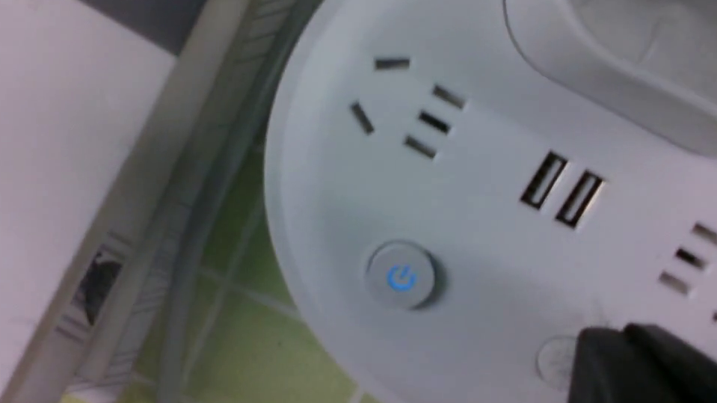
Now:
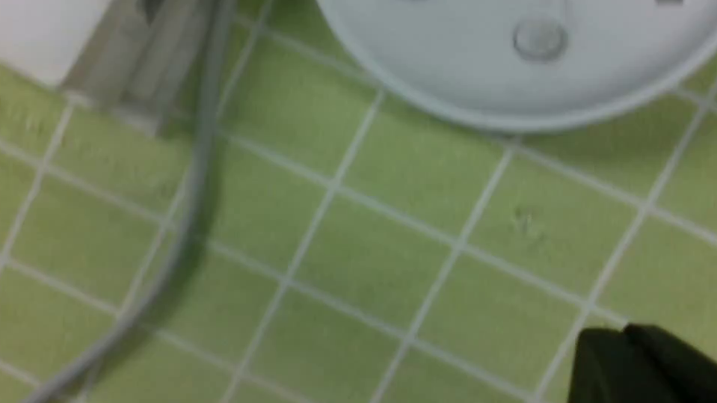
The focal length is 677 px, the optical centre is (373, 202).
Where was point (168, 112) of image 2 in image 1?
[127, 380]
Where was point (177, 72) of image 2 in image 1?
[132, 345]
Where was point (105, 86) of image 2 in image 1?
[40, 401]
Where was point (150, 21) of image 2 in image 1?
[93, 317]
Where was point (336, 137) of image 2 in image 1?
out of view
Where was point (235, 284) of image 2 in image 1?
out of view
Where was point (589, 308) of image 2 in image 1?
out of view
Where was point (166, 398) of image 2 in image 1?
out of view
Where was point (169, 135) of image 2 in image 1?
out of view
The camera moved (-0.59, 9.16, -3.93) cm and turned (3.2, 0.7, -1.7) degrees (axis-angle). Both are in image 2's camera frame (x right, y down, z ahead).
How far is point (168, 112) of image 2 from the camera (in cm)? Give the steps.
In image 1: (127, 380)
Lens distortion: small
Without the rotation = (127, 380) rotated by (-3.2, -0.7, 1.7) degrees = (108, 414)
Parallax in y = 414 - 112 = 302 px
Pixels from centre = 414 - 202 = 212 px
Depth = (focal length · move down - pixels from centre · move ahead) / parallax = (677 · 9.16 - 212 · (-3.93)) / 302 = (6201.32 - (-833.16)) / 302 = 7034.48 / 302 = 23.3 cm
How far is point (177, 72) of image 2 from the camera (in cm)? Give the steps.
In image 1: (132, 345)
Lens distortion: small
Without the rotation = (132, 345) rotated by (-3.2, -0.7, 1.7) degrees = (115, 378)
Parallax in y = 378 - 72 = 306 px
Pixels from centre = 378 - 202 = 176 px
Depth = (focal length · move down - pixels from centre · move ahead) / parallax = (677 · 9.16 - 176 · (-3.93)) / 306 = (6201.32 - (-691.68)) / 306 = 6893 / 306 = 22.5 cm
